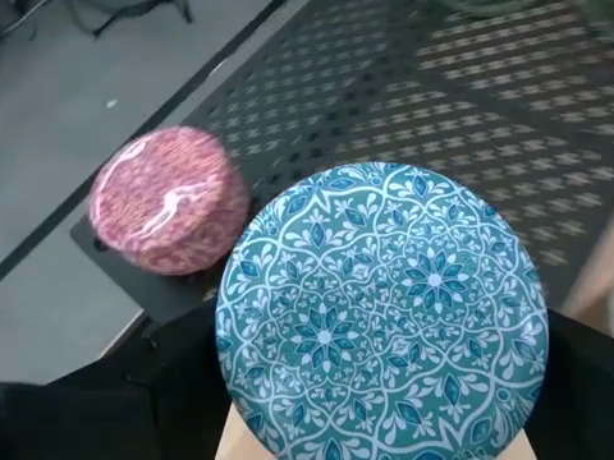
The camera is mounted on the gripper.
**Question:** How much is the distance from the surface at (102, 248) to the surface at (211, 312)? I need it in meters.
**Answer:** Around 0.156 m.

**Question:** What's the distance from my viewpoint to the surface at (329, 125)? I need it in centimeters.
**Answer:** Around 22.3 cm.

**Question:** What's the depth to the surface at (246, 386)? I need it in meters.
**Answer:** Around 0.072 m.

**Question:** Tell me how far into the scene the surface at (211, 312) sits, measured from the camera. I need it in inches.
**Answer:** Around 3.4 in.

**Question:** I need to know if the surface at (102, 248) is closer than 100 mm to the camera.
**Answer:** No.

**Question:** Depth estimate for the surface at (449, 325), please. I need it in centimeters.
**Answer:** Around 7.1 cm.

